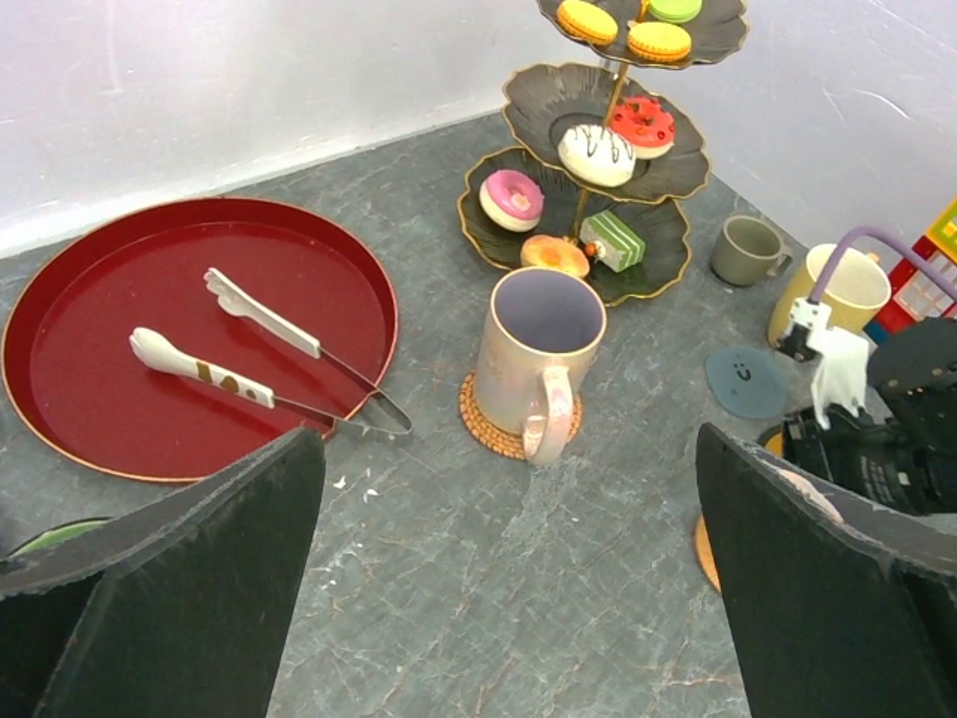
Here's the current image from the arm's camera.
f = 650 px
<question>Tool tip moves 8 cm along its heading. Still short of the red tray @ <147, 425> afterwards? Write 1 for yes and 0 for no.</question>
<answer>1</answer>
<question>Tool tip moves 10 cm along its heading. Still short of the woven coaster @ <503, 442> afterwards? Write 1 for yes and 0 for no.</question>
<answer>1</answer>
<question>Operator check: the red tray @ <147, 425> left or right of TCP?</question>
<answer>Left</answer>
